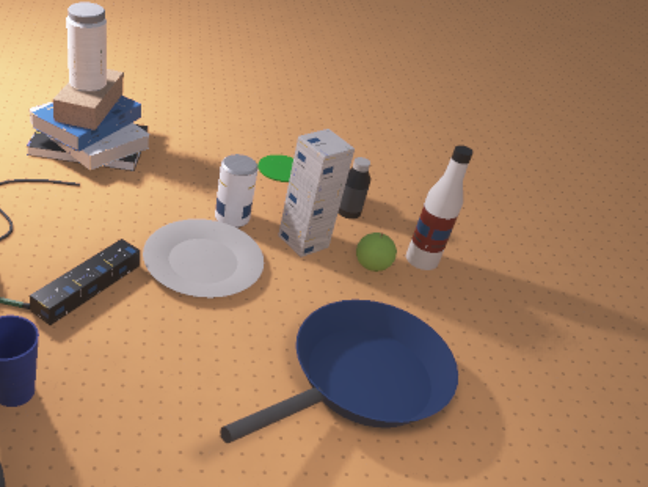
How distant is the cup at pixel 10,343 from the surface at 61,47? Tell me briefly.
=> Around 1.08 meters.
The bottle at pixel 355,189 — depth? Tell me briefly.
=> That's 1.36 meters.
Which one is more in the foreground, the can at pixel 236,190 or the cup at pixel 10,343? Tell me briefly.
=> Going with the cup.
Give the depth of the surface at 345,404 relative to the camera. Tell me briefly.
=> It's roughly 1.02 meters from the lens.
Would you say the surface at 265,44 is behind the surface at 253,178, depth-wise, from the camera's view? Return a boolean.
=> True
Would you say the plate at pixel 203,258 or the surface at 360,396 is farther from the camera? Tell me briefly.
=> The plate at pixel 203,258, by depth.
What's the camera depth reading for the surface at 61,47? Tell me briefly.
=> Maybe 1.75 meters.
